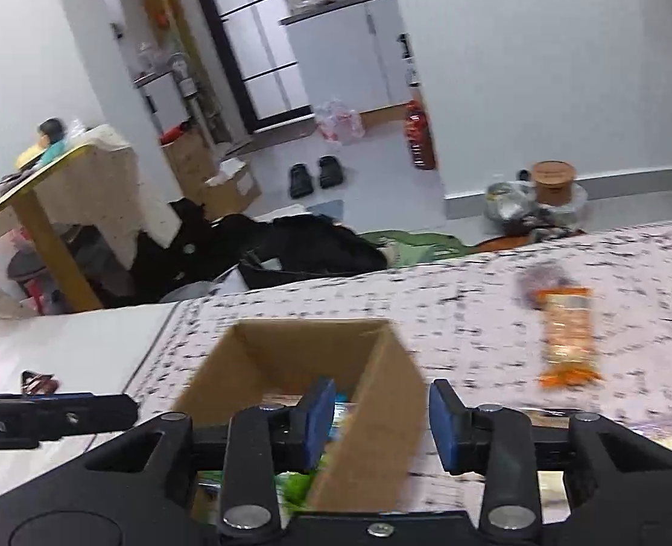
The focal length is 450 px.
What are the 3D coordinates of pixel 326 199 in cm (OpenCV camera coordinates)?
(-4.5, -31.7, 192.9)

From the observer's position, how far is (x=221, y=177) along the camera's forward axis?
6.743ft

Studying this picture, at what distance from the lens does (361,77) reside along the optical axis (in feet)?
8.026

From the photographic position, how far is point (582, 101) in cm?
115.6

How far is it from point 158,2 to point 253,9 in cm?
74.4

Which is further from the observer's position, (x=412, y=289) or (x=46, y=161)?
(x=46, y=161)

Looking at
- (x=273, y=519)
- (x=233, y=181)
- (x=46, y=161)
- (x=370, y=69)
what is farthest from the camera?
(x=370, y=69)

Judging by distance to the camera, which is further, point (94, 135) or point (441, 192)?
point (441, 192)

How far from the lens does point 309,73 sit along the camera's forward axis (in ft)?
8.207

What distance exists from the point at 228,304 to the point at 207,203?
1545mm

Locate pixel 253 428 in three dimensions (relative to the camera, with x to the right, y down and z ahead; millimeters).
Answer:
(-17, 31, 87)

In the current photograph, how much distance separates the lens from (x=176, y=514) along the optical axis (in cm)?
5.5

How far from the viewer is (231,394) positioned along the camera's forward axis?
14.59 inches

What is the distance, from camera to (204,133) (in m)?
3.095

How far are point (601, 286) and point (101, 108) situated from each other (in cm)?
174.7

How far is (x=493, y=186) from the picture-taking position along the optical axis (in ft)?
4.185

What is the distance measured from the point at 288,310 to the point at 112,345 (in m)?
0.305

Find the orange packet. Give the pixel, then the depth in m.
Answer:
(567, 337), 0.321 m
